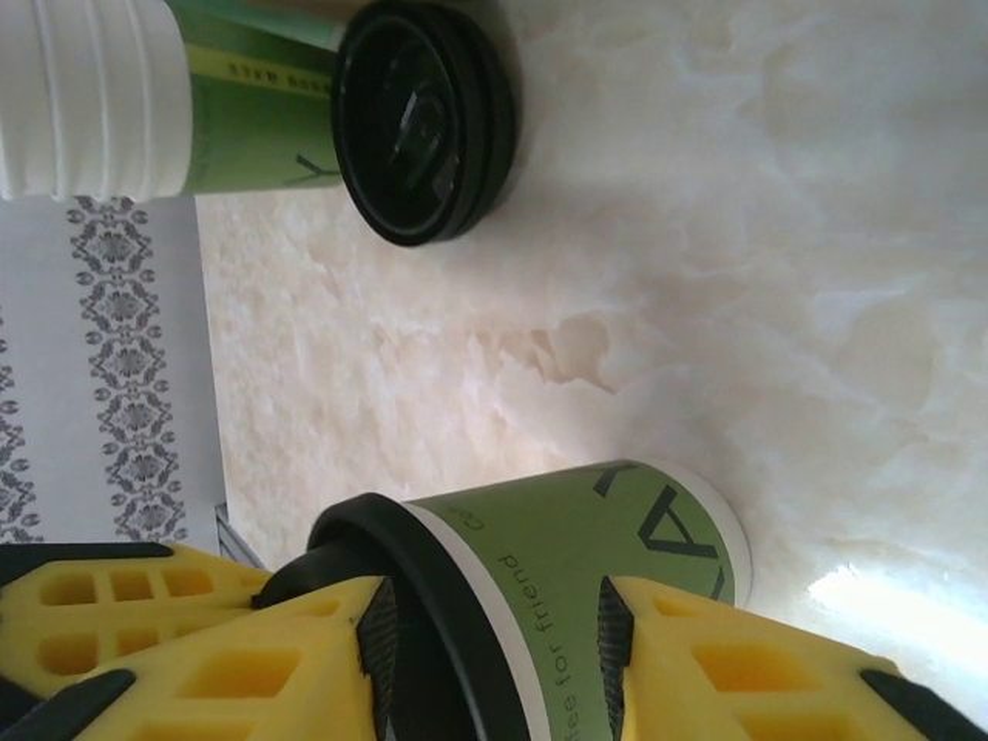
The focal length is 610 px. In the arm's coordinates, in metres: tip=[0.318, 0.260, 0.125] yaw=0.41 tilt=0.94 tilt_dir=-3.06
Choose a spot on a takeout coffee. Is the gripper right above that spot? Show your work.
Takeout coffee: at (587, 579)
Where the gripper would land: (825, 461)
Error right in the image ≈ -0.020 m
Error up in the image ≈ -0.019 m
Image right, in the arm's axes = (cos(yaw), sin(yaw)) = (cos(0.41), sin(0.41)) = (0.917, 0.399)
Image up, in the arm's axes = (-sin(yaw), cos(yaw)) = (-0.399, 0.917)
Move = error right × image right + error up × image up = -0.020 × (0.917, 0.399) + (-0.019) × (-0.399, 0.917) = (-0.011, -0.025) m
Target = tip + move = (0.318, 0.260) + (-0.011, -0.025) = (0.307, 0.235) m
Length of the move = √((-0.011)² + (-0.025)²) = 0.027 m
Lined up (within 0.02 m)? 0.027 ≥ 0.02, so no
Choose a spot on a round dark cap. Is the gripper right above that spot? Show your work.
Round dark cap: at (425, 124)
Where the gripper would land: (825, 461)
Error right in the image ≈ -0.151 m
Error up in the image ≈ 0.107 m
Image right, in the arm's axes = (cos(yaw), sin(yaw)) = (cos(0.41), sin(0.41)) = (0.917, 0.399)
Image up, in the arm's axes = (-sin(yaw), cos(yaw)) = (-0.399, 0.917)
Move = error right × image right + error up × image up = -0.151 × (0.917, 0.399) + 0.107 × (-0.399, 0.917) = (-0.181, 0.038) m
Target = tip + move = (0.318, 0.260) + (-0.181, 0.038) = (0.137, 0.298) m
Length of the move = √((-0.181)² + 0.038²) = 0.185 m
Lined up (within 0.02 m)? 0.185 ≥ 0.02, so no
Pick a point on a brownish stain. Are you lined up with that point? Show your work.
Brownish stain: at (564, 348)
Where the gripper would land: (825, 461)
Error right in the image ≈ -0.097 m
Error up in the image ≈ 0.020 m
Image right, in the arm's axes = (cos(yaw), sin(yaw)) = (cos(0.41), sin(0.41)) = (0.917, 0.399)
Image up, in the arm's axes = (-sin(yaw), cos(yaw)) = (-0.399, 0.917)
Move = error right × image right + error up × image up = -0.097 × (0.917, 0.399) + 0.020 × (-0.399, 0.917) = (-0.097, -0.020) m
Target = tip + move = (0.318, 0.260) + (-0.097, -0.020) = (0.221, 0.240) m
Length of the move = √((-0.097)² + (-0.020)²) = 0.099 m
Lined up (within 0.02 m)? 0.099 ≥ 0.02, so no
